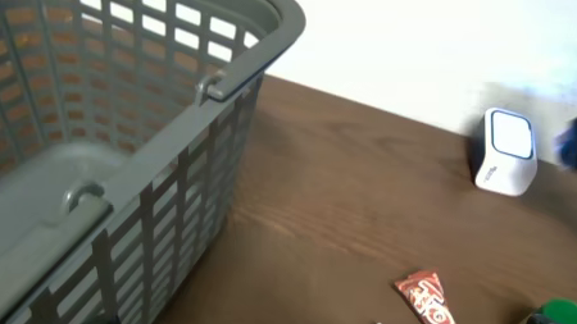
From where the picture was taken, the spot at pixel (460, 170) is about 67.2 cm away.
The spot at pixel (98, 65) and the spot at pixel (5, 40) are 7.8 cm apart.
The picture puts the spot at pixel (539, 126) at a depth of 70.3 cm.
Of the two, the spot at pixel (508, 258) and the spot at pixel (5, 40), the one nearest the camera is the spot at pixel (5, 40).
Seen from the camera, the spot at pixel (31, 138) lies at a depth of 48.1 cm.
For the spot at pixel (98, 65) versus the spot at pixel (548, 218), closer to the camera is the spot at pixel (98, 65).
